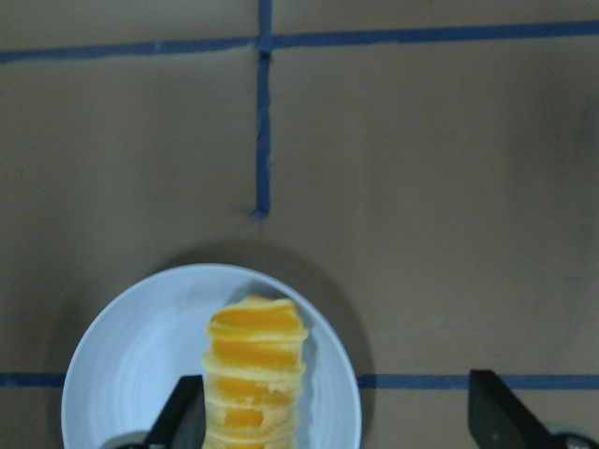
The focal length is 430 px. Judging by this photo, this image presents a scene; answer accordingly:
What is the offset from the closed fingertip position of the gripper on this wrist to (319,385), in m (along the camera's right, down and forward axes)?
(0.001, 0.050, 0.133)

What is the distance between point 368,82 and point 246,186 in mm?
109

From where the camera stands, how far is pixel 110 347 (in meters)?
0.293

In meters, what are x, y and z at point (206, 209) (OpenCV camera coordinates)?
(-0.066, -0.012, 0.303)

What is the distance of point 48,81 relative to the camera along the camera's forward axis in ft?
1.020

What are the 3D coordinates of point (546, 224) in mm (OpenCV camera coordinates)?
(163, -1, 289)

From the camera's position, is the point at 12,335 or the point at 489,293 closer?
the point at 489,293

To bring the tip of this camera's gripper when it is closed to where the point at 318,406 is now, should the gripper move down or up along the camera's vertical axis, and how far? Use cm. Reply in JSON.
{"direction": "down", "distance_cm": 6.4}

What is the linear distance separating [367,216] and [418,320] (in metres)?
0.078

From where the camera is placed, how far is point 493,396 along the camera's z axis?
0.127 meters

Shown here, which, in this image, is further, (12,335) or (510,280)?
(12,335)

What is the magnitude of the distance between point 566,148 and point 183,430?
0.289m

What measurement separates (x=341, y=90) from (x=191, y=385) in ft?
0.737

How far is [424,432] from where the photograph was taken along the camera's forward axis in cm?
29.3

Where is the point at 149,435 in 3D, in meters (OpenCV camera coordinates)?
(-0.039, 0.054, 0.112)

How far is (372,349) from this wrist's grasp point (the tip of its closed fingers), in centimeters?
14.2

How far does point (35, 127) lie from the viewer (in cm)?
31.1

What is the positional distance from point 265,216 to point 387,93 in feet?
0.389

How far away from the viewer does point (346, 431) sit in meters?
0.279

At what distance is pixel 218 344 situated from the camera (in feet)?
0.860

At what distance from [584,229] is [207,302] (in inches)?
10.11

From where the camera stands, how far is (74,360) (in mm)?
281

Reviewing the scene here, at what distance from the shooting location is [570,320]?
0.288 m

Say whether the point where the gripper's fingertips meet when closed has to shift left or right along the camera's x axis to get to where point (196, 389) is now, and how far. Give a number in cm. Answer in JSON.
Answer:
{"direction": "left", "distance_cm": 4.5}
